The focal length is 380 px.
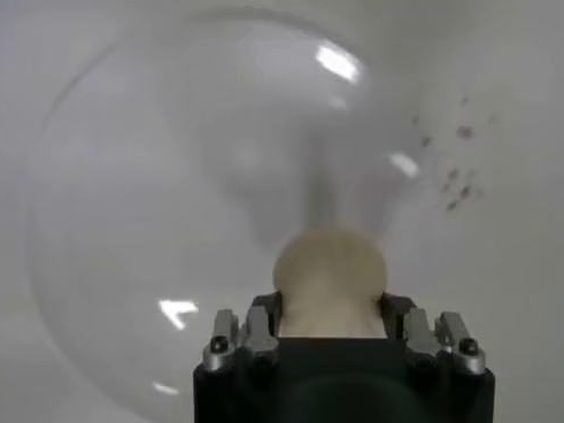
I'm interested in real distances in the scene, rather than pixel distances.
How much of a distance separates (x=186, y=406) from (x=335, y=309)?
0.149 metres

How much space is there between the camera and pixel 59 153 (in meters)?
0.284

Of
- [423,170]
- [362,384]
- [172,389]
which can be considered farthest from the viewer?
[423,170]

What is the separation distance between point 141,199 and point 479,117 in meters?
0.303

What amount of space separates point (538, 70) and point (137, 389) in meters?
0.441

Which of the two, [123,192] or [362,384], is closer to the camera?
[362,384]

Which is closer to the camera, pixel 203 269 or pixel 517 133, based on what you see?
pixel 203 269

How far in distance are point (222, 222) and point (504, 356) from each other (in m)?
0.285

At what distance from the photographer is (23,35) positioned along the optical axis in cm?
30.4

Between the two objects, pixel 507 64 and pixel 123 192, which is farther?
pixel 507 64

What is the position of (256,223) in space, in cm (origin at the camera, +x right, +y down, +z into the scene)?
(-2.0, 1.0, 31.2)

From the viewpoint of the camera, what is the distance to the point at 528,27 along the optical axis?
13.26 inches

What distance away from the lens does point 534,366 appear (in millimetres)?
334

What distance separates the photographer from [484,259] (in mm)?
331

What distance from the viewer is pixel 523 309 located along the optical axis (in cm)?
33.3

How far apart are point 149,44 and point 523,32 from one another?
0.332 metres

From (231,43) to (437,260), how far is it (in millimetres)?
250

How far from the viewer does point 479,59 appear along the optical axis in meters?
0.333

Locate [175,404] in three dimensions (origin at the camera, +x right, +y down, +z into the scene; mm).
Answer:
(-78, 141, 281)

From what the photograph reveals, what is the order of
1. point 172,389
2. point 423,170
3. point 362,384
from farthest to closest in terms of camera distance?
point 423,170 > point 172,389 > point 362,384

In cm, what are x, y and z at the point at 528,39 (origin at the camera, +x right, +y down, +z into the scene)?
(23.5, -16.3, 33.7)

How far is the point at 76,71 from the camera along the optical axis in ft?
1.004

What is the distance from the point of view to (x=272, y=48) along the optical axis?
0.297 metres
